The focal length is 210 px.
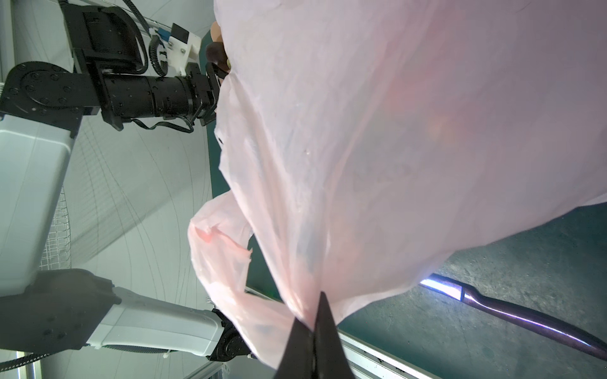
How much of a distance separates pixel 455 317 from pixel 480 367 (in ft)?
0.17

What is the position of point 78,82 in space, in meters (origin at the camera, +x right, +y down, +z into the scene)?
(-0.264, -0.107, 0.241)

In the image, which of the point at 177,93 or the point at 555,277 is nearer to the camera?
the point at 555,277

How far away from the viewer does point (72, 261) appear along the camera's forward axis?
51.8 centimetres

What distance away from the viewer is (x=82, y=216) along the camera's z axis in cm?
52.6

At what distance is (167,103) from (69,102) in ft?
0.32

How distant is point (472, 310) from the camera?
25.3 centimetres

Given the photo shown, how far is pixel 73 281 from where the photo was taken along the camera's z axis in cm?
25.6

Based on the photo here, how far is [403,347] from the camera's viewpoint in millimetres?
311

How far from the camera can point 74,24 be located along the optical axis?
0.804ft

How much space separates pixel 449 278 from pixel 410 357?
13.4cm

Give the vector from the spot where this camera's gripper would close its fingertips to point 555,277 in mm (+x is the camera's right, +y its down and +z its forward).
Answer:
(240, 37, 112)

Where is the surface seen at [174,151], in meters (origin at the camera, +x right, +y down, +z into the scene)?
(-0.424, -0.091, 0.656)

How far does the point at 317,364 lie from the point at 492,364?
0.31 meters

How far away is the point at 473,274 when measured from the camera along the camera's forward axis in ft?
0.82

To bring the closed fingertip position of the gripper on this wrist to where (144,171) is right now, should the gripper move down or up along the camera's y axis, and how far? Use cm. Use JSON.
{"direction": "up", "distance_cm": 8.0}

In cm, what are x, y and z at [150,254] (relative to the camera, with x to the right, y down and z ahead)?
(-47.3, 19.7, 62.5)

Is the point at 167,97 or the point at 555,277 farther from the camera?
the point at 167,97

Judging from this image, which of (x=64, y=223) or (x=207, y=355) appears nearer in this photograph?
(x=207, y=355)

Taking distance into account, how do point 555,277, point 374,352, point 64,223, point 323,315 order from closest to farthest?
point 323,315, point 555,277, point 374,352, point 64,223

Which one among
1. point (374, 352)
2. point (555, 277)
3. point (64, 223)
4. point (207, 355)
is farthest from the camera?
point (64, 223)

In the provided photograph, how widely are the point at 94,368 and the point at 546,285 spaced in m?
0.94

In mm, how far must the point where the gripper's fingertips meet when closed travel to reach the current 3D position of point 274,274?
20

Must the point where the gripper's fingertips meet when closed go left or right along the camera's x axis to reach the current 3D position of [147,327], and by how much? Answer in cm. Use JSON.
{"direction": "left", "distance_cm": 24.6}

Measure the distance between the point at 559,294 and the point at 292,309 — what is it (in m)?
0.28

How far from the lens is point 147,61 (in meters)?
0.30

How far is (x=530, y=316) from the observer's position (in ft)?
0.72
